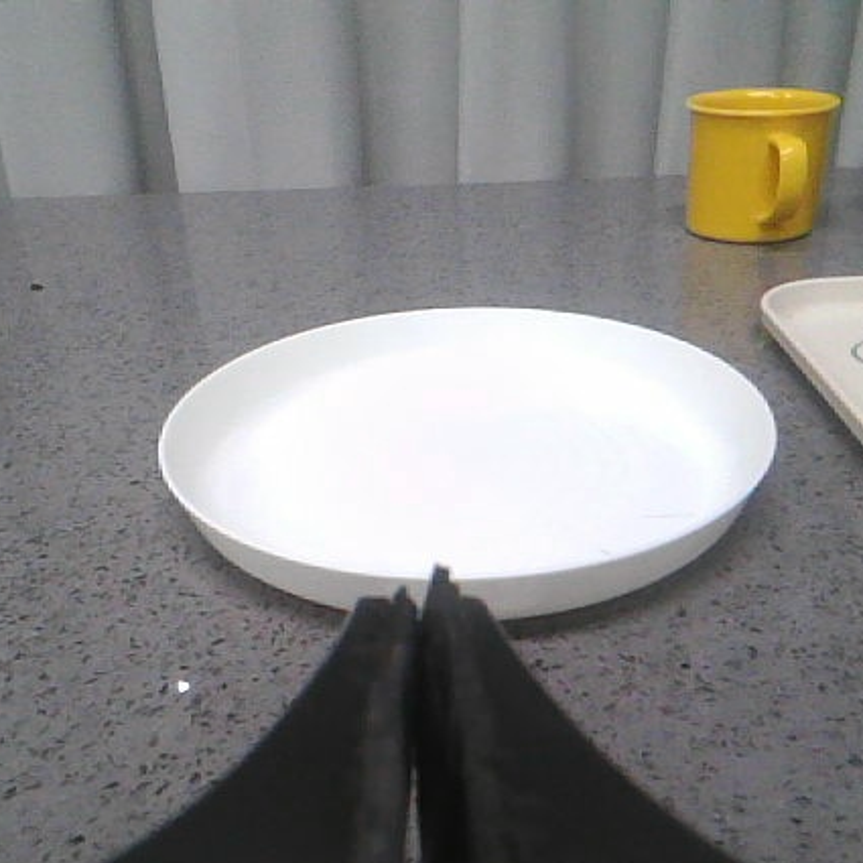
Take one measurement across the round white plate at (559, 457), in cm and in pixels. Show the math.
Actual span ≈ 17.2 cm
Edge pixels: (161, 462), (768, 462)
Apparent span = 768 − 161 = 607 px
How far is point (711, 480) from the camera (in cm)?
29.7
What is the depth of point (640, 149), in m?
0.713
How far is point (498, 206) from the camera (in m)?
0.650
